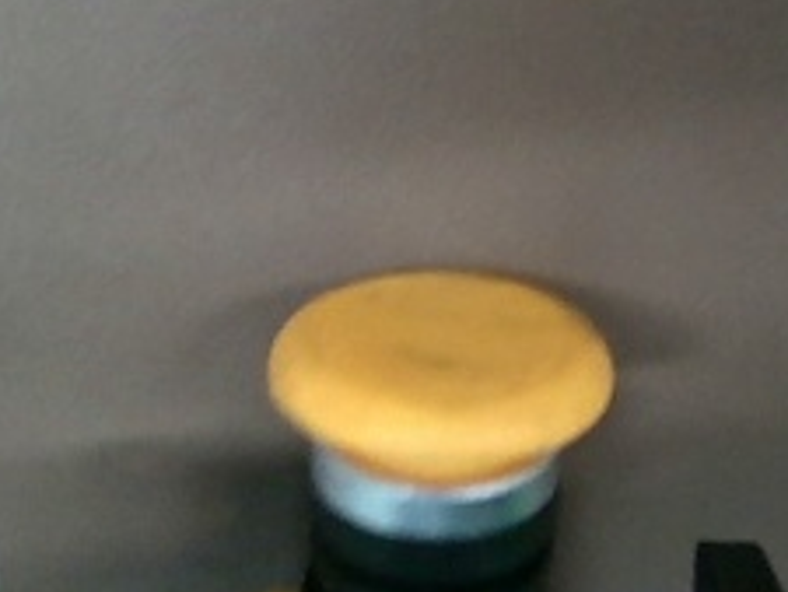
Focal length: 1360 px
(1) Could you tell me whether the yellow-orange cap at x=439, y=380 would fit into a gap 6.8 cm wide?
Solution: Yep
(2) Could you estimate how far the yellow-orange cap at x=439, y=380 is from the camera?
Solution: 14.8 cm
